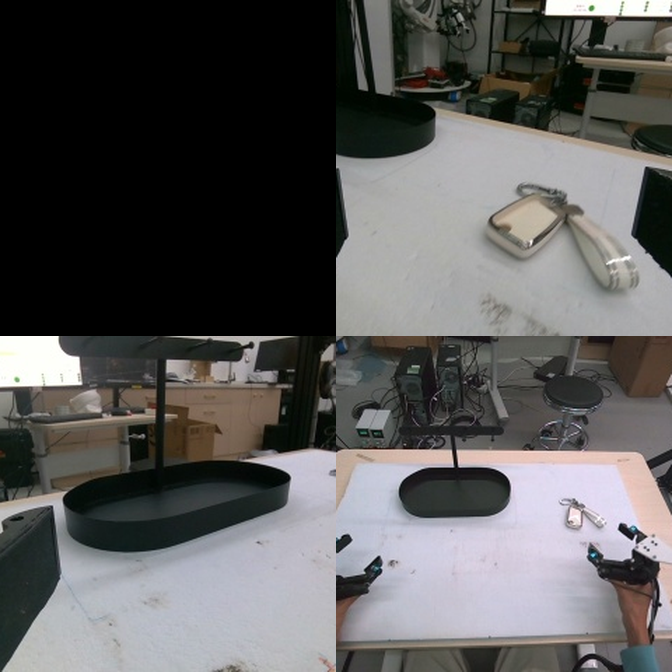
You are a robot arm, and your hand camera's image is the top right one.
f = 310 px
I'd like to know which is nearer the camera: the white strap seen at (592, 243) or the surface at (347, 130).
the white strap seen at (592, 243)

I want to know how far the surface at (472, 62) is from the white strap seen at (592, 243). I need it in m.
approx. 3.506 meters

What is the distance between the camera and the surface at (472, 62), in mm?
approx. 3462 millimeters

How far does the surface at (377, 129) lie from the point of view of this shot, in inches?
approx. 16.0 inches

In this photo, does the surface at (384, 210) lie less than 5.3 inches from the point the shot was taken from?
no

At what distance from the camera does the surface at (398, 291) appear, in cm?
approx. 17.6 centimeters

